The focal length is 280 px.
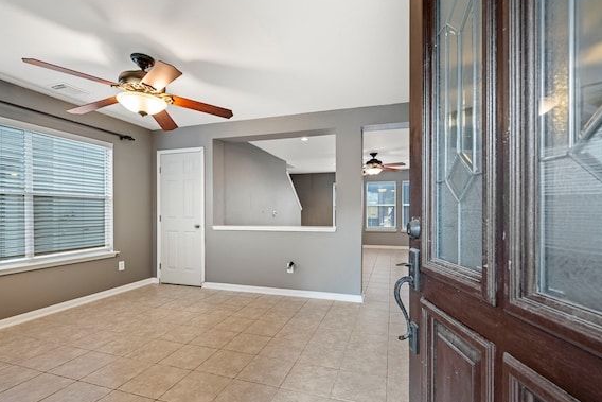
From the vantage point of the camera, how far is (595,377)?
1.14 feet

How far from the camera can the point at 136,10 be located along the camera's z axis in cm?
187

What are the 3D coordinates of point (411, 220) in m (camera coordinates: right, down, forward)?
(0.36, 0.06, 0.92)

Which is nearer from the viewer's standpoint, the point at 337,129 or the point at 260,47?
the point at 260,47

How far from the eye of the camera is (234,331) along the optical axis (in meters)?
2.68

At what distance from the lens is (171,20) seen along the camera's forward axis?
197 cm

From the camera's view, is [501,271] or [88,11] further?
[88,11]

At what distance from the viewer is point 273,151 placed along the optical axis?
6377 millimetres

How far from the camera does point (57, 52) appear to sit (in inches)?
92.7

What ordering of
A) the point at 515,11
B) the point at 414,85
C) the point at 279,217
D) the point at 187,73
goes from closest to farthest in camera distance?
the point at 515,11, the point at 414,85, the point at 187,73, the point at 279,217

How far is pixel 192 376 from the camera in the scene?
1.95 metres

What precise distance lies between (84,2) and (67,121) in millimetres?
2121

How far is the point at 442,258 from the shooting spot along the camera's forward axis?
2.57 ft

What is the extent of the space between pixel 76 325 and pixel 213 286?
1.66 metres

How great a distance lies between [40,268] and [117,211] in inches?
43.6

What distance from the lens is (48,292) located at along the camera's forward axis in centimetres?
312

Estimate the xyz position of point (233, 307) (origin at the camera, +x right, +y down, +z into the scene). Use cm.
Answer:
(-82, 130, 337)

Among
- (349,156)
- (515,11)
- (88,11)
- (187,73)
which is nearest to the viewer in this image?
(515,11)

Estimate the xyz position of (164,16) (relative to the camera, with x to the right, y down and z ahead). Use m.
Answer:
(-0.91, -1.23, 1.93)

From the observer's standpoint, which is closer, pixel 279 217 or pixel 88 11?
pixel 88 11

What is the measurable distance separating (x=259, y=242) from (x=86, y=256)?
2.17 m

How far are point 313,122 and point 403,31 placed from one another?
72.2 inches

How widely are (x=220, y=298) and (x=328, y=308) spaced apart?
1440 millimetres
